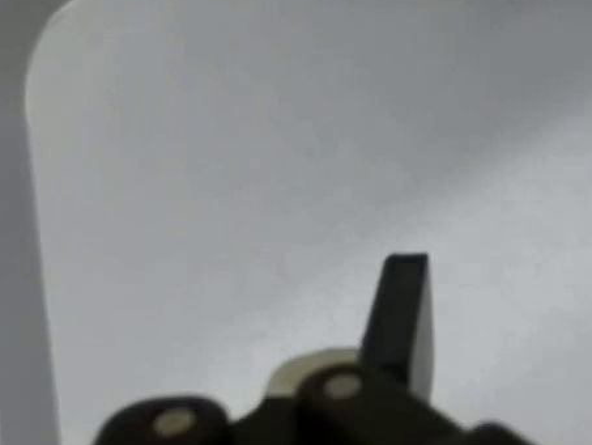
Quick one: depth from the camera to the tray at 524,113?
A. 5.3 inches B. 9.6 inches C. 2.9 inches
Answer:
B.
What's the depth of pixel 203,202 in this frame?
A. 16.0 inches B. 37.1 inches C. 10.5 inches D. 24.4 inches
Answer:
C.
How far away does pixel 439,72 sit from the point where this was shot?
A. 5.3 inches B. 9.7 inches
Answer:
B.
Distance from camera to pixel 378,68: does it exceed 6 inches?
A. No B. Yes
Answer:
B.
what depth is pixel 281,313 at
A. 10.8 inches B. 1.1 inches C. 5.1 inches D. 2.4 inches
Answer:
A.
